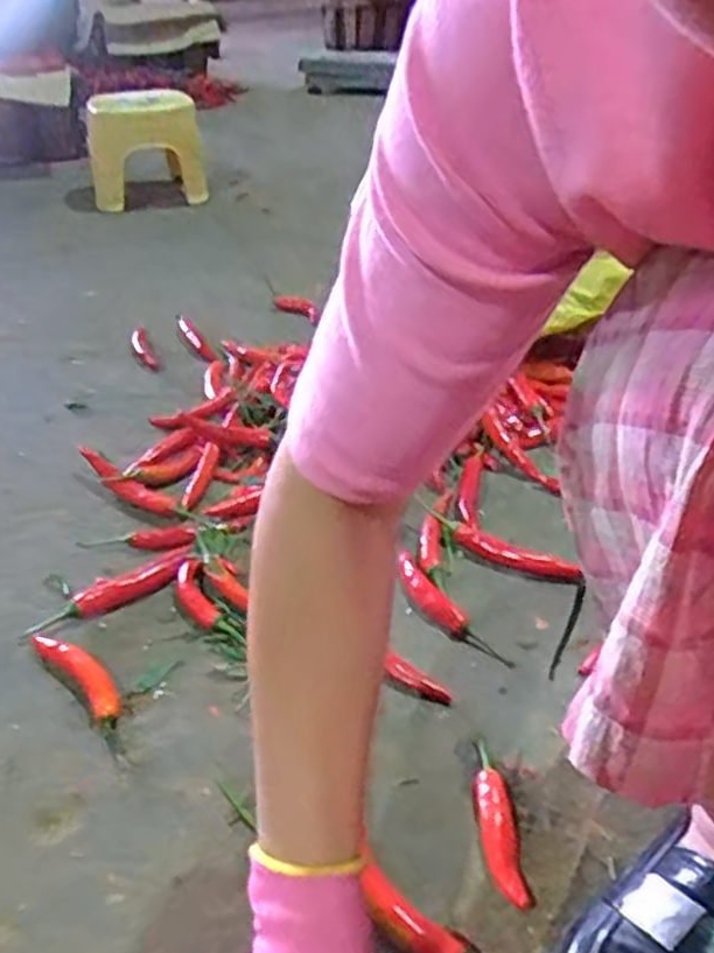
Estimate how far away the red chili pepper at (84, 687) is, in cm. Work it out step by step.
Opposite edges: (33, 634), (123, 753)
Physical size ≈ 11.9 cm
Size in pixels = √((123 − 33)² + (753 − 634)²) = 149 px
Focal length ≈ 840 px
Depth = focal length × physical size / size in pixels = 840 × 11.9 / 149 = 67.1 cm
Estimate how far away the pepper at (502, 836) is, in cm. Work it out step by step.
Opposite edges: (480, 740), (516, 907)
Physical size ≈ 11.5 cm
Size in pixels = √((516 − 480)² + (907 − 740)²) = 171 px
Depth = focal length × physical size / size in pixels = 840 × 11.5 / 171 = 56.5 cm
